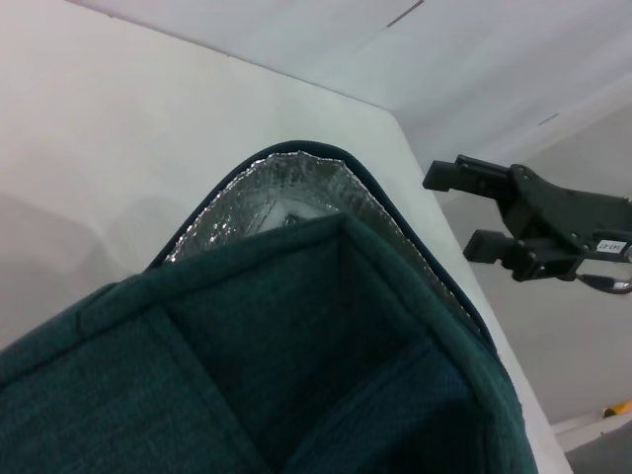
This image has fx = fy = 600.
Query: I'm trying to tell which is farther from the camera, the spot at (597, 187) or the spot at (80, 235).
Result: The spot at (597, 187) is deeper.
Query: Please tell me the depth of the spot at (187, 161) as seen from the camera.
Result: Roughly 0.42 meters from the viewpoint.
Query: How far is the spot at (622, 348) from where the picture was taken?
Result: 1.40 meters, roughly.
